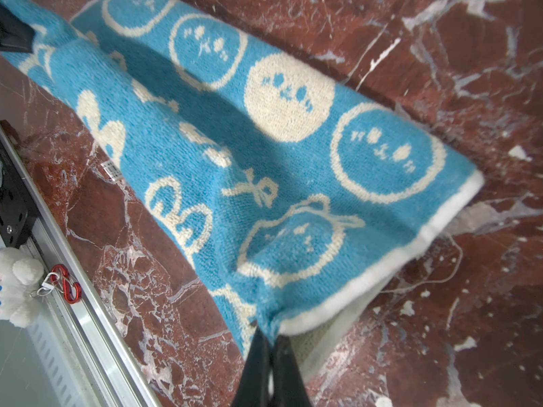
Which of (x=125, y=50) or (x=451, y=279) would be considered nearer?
(x=451, y=279)

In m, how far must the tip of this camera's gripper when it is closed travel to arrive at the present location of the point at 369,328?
0.07

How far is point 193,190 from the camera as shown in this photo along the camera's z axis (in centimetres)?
11.3

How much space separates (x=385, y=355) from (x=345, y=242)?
0.08 m

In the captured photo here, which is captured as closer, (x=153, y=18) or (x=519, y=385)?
(x=519, y=385)

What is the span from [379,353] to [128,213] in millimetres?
222

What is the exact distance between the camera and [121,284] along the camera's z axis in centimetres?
21.5

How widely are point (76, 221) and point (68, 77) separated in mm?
177

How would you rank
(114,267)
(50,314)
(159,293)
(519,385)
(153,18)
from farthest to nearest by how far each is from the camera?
(50,314), (114,267), (159,293), (153,18), (519,385)

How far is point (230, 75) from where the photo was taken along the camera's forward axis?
0.447 feet

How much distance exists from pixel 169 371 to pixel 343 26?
0.889 feet

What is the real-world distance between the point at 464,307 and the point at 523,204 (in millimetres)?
53

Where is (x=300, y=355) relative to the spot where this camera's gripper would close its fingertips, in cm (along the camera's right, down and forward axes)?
(1.4, 0.8, 0.0)

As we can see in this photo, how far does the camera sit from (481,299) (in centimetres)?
11.4

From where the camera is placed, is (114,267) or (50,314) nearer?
(114,267)

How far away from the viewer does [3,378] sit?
30.2cm

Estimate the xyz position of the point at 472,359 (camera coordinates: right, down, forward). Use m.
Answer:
(0.100, 0.072, 0.115)

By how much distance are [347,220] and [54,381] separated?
1.195ft

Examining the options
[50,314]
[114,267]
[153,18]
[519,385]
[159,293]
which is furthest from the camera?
[50,314]

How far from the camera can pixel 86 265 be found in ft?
0.78

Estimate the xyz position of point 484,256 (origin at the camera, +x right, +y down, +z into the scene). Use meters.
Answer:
(0.104, 0.024, 0.114)

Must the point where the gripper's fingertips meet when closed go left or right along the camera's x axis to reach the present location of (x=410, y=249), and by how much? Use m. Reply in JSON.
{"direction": "right", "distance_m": 0.066}

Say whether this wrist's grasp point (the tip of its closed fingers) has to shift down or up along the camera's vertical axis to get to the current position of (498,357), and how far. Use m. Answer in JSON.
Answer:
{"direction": "down", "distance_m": 0.018}

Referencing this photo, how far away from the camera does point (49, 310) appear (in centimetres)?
25.4

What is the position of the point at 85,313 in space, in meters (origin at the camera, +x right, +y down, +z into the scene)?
(-0.195, 0.108, 0.236)

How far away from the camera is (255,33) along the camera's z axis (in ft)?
0.53

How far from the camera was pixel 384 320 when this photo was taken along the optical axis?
130 mm
